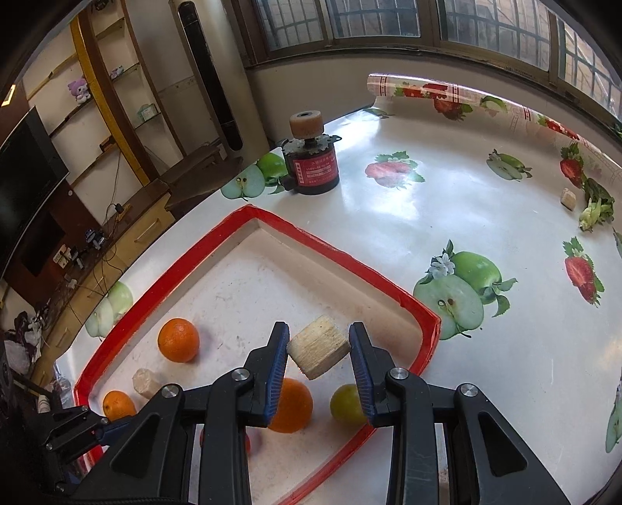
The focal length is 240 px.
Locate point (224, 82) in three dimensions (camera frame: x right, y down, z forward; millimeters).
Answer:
(-637, -1269, 1183)

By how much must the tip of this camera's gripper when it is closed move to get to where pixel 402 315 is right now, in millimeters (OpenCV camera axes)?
(57, -4, 25)

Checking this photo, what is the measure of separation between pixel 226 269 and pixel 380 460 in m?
0.204

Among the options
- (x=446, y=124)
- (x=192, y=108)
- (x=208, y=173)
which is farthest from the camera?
(x=192, y=108)

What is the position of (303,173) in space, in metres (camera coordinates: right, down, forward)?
(-0.014, -0.100, 0.242)

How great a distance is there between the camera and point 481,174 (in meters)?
0.241

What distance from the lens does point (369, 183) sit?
259 millimetres

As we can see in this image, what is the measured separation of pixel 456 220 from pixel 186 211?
1074 mm

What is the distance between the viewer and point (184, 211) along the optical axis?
95.7 cm

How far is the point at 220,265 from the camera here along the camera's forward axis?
0.222 meters

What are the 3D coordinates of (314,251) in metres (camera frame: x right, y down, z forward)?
(-0.002, -0.012, 0.191)

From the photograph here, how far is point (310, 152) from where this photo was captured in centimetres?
22.3

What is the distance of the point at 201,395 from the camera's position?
7.0cm

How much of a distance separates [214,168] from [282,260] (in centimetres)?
105.9

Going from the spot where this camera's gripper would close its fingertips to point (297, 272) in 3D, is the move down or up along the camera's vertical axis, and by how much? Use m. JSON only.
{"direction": "up", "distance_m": 0.032}

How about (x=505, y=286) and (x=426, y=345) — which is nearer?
(x=426, y=345)

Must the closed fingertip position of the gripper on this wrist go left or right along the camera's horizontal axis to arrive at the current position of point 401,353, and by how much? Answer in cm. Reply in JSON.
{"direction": "right", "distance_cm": 5.5}

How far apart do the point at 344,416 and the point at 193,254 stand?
7.32 inches

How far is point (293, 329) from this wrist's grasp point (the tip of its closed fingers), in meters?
0.045

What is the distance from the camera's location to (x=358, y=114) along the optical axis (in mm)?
370

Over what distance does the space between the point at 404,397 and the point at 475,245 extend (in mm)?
175

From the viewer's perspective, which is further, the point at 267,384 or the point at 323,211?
the point at 323,211

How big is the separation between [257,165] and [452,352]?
0.963 ft

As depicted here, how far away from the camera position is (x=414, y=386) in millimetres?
71

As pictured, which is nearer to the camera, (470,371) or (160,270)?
(470,371)

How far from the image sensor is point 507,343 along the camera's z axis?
0.129 meters

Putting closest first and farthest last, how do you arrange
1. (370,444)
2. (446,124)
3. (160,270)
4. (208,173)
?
(370,444) → (160,270) → (446,124) → (208,173)
